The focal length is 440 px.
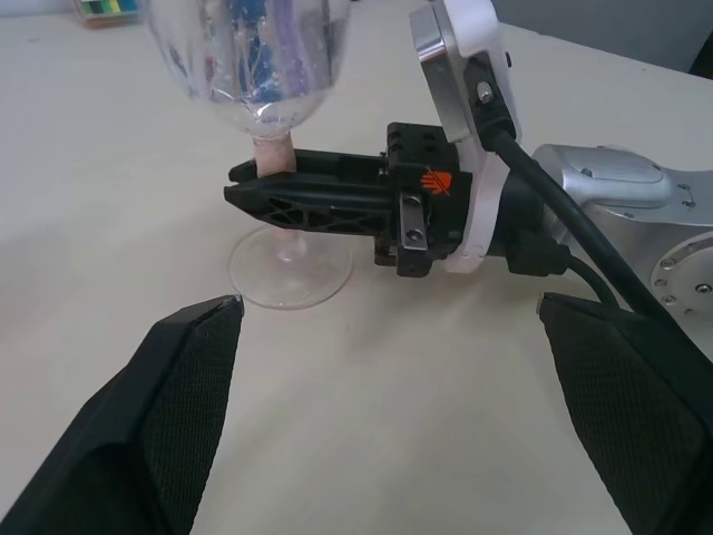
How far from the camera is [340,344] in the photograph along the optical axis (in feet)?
0.674

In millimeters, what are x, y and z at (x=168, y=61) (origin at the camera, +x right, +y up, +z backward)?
(-66, 72, -151)

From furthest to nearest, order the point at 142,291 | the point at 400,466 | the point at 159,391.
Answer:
the point at 142,291, the point at 400,466, the point at 159,391

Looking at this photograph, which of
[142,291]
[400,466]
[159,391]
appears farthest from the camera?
[142,291]

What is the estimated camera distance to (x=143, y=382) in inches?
2.52

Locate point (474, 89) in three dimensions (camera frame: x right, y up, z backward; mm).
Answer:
(37, 56, -137)

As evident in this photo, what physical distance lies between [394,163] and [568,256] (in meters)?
0.080

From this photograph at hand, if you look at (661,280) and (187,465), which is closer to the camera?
(187,465)

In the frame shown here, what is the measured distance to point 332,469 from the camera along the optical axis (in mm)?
162

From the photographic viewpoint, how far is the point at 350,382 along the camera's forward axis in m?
0.191

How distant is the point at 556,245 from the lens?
7.01 inches

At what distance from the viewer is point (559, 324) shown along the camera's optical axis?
0.095m

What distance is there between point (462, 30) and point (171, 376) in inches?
4.89

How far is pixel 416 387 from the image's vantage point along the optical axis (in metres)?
0.192

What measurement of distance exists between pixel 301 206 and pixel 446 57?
7.9cm

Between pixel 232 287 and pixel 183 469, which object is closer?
pixel 183 469

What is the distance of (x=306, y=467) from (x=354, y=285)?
9.8 centimetres

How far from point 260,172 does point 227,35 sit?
61 millimetres

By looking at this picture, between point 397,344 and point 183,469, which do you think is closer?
point 183,469

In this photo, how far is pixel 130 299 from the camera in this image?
0.216m

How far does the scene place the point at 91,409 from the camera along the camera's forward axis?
62mm

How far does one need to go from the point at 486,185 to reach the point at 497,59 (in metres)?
0.045

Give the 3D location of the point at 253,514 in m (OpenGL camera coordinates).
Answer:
(-0.035, -0.083, -0.147)
